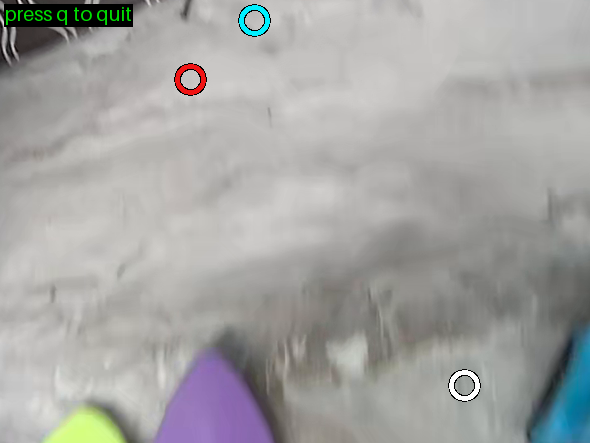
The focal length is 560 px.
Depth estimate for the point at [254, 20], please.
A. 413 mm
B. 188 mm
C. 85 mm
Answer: A.
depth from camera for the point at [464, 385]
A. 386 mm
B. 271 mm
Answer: B.
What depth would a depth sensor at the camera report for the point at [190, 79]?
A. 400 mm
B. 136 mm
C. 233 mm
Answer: A.
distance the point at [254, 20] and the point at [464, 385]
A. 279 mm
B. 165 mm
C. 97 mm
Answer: A.
